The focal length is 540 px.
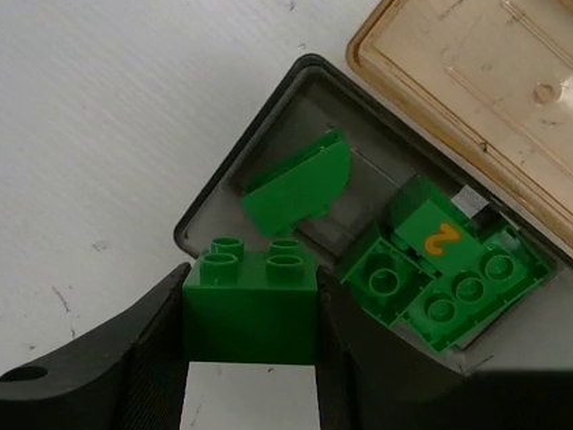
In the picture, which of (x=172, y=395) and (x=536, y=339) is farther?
(x=536, y=339)

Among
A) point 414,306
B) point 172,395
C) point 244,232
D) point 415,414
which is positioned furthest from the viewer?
point 414,306

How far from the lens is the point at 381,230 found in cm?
22.8

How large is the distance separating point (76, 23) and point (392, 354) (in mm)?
204

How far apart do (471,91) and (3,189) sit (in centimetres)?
21.9

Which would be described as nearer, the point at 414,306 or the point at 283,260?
the point at 283,260

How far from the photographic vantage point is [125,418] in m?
0.077

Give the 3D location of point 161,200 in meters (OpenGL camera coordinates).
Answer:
(-0.059, 0.007, -0.250)

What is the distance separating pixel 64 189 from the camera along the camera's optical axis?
25.1cm

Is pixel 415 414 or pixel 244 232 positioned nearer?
pixel 415 414

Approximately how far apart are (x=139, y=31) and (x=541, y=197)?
0.189 m

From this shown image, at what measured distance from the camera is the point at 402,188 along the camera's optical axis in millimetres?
237

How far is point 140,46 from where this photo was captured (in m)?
0.227

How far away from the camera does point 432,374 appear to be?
7.7 centimetres

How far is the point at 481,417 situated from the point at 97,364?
60 millimetres

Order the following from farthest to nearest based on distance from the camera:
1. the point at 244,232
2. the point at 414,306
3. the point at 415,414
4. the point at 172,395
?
the point at 414,306
the point at 244,232
the point at 172,395
the point at 415,414

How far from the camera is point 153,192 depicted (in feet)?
0.816

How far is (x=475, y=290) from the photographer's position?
0.797 ft

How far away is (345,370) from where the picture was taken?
0.082m

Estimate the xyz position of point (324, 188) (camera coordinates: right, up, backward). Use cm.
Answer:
(1.5, 1.0, -20.7)

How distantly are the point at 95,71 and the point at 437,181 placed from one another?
15.8 cm

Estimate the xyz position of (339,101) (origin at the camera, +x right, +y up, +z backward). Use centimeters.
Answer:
(2.3, 4.9, -22.9)

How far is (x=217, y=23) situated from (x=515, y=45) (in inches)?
4.83
